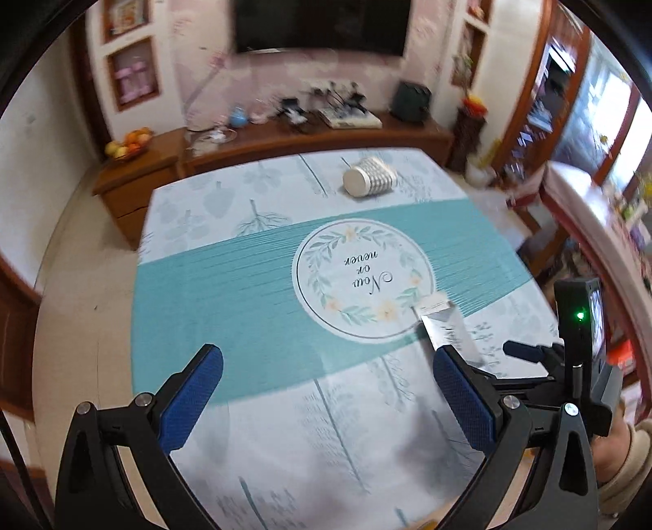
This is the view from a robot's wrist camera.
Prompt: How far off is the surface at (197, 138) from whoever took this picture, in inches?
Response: Approximately 46.1 inches

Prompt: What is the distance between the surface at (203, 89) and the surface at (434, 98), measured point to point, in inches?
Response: Approximately 65.1 inches

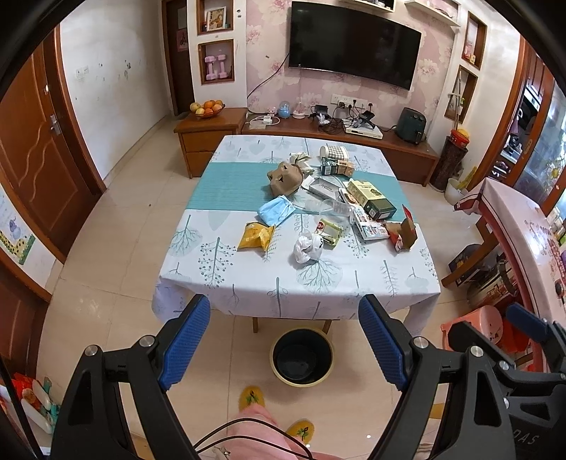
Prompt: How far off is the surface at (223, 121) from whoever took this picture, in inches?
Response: Approximately 52.9 inches

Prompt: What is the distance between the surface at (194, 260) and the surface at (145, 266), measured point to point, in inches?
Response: Approximately 38.3 inches

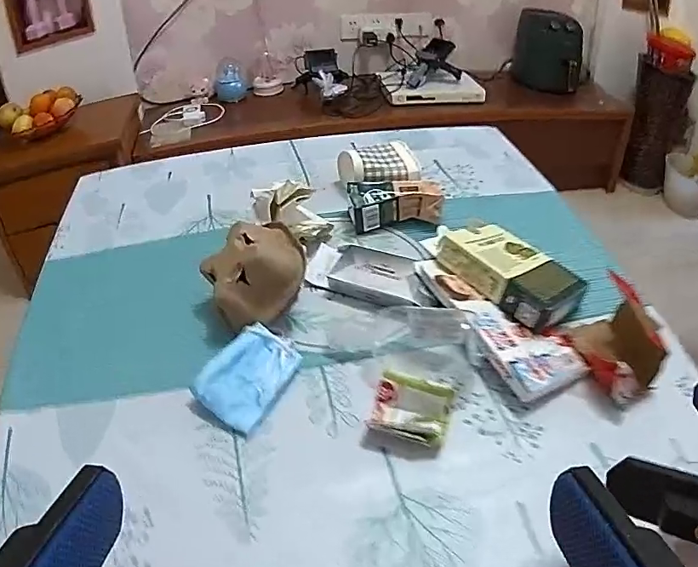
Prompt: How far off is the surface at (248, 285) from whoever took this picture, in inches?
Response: Approximately 17.4 inches

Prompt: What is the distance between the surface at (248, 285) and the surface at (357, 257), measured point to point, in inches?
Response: Approximately 4.9 inches

